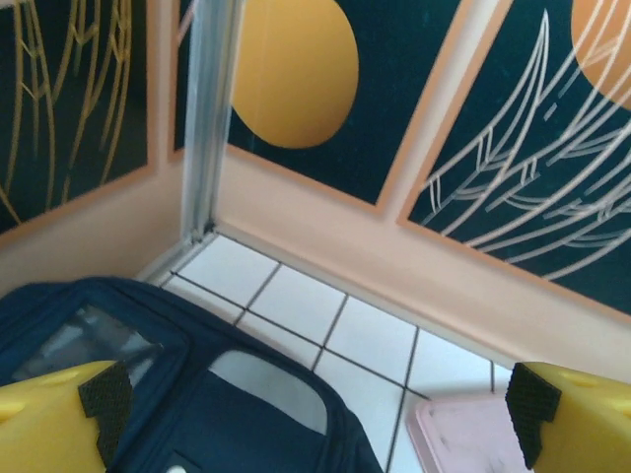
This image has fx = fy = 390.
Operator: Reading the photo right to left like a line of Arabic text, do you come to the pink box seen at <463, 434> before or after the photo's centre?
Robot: Before
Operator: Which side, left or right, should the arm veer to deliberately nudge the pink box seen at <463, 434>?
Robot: Right
